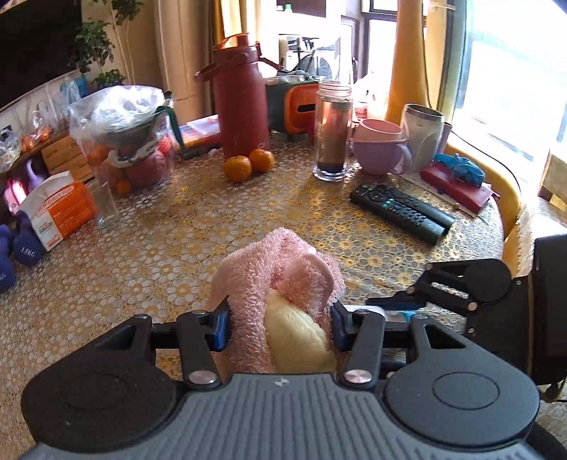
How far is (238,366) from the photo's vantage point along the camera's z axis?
0.312 ft

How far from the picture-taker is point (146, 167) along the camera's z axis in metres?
0.450

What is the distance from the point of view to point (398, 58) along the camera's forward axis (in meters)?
0.735

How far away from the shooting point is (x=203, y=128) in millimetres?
577

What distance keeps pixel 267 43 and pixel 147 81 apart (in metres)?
0.825

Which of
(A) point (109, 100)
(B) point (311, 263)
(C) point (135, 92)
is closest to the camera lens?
(B) point (311, 263)

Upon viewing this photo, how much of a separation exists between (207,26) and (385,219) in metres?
1.539

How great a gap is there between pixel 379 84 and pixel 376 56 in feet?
1.180

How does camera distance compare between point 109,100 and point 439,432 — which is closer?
point 439,432

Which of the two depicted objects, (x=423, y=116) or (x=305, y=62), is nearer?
(x=423, y=116)

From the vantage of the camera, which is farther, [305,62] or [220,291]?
[305,62]

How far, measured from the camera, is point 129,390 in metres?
0.047

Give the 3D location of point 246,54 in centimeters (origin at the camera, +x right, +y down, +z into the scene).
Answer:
(-5.8, -31.4, 37.8)

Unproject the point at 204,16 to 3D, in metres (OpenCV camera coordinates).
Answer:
(-0.448, -1.294, 1.114)

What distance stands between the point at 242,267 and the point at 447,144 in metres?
0.940

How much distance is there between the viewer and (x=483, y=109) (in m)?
1.762

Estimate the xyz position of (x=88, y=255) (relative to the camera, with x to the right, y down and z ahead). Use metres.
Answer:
(-0.305, 0.031, 0.339)

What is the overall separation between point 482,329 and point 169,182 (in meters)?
0.533

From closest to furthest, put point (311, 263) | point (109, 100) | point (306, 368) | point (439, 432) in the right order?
point (439, 432) → point (306, 368) → point (311, 263) → point (109, 100)

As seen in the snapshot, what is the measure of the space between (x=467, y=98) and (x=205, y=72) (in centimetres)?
265.1

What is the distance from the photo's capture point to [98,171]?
437 millimetres

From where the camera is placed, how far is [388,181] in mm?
474

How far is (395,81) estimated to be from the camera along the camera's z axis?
0.798m
